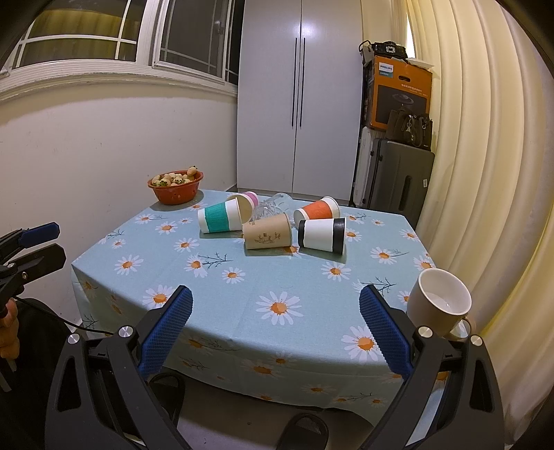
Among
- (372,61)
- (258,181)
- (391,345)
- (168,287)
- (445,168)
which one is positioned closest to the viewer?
(391,345)

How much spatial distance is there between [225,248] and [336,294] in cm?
23.1

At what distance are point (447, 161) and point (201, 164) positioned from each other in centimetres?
151.6

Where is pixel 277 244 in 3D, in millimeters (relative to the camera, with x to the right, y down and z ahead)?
(6, 27, 402)

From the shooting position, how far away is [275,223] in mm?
397

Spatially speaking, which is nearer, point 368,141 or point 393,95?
point 393,95

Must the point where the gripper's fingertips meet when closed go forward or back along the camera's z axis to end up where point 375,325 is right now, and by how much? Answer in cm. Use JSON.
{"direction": "back", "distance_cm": 4.1}

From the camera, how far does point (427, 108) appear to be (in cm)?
97.5

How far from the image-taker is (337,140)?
1.52 meters

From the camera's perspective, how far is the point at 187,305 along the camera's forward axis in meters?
0.10

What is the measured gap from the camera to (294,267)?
1.238 feet

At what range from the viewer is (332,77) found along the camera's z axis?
1.28 m

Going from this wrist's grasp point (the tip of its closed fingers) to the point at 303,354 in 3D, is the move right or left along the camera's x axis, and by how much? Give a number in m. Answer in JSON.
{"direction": "right", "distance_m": 0.035}

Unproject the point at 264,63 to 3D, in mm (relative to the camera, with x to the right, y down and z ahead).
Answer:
(-76, -1345, 1325)

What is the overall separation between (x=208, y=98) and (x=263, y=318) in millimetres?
1419

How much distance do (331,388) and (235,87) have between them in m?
1.95

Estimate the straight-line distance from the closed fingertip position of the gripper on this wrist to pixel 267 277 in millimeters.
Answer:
225

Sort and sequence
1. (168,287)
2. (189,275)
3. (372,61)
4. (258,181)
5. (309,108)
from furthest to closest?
(258,181) > (309,108) > (372,61) > (189,275) > (168,287)

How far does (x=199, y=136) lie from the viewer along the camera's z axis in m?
1.22

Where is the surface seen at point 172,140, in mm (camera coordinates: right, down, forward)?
(-541, -480, 970)

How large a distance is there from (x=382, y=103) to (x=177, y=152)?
1.30 m

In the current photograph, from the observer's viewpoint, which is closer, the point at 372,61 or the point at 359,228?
the point at 359,228

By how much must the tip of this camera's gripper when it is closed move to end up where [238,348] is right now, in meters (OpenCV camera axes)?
(-0.047, 0.117, 0.113)

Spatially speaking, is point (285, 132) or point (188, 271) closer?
point (188, 271)

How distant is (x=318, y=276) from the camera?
1.170 feet

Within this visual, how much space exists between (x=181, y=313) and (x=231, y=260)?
0.29 metres

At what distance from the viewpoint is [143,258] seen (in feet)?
1.21
